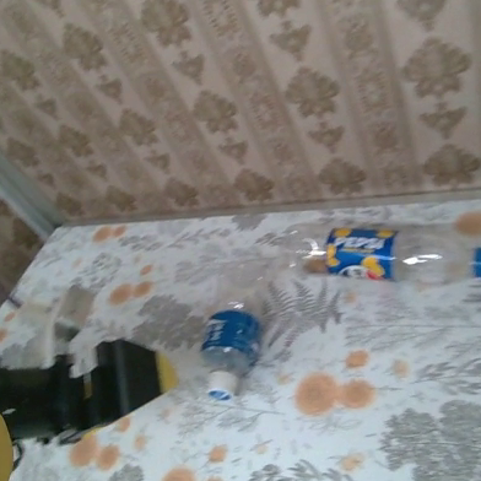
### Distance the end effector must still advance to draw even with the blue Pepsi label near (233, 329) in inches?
14.4

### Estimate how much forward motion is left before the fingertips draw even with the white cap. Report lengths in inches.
12.8

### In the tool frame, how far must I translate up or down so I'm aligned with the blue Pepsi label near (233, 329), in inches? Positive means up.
-8.9

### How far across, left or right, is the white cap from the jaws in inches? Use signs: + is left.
0.7

